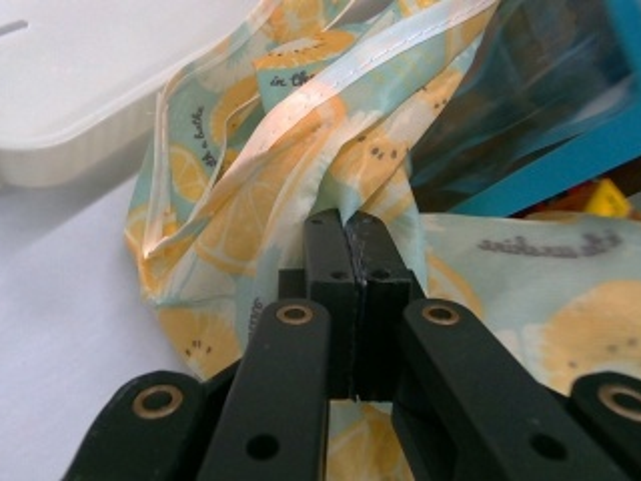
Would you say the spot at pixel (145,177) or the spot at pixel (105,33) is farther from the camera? The spot at pixel (105,33).
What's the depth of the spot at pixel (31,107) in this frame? 170 mm.
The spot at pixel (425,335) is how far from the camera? 68 mm.
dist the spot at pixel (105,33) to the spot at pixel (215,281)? 150 mm.
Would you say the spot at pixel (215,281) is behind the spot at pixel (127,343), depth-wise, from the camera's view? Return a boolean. False
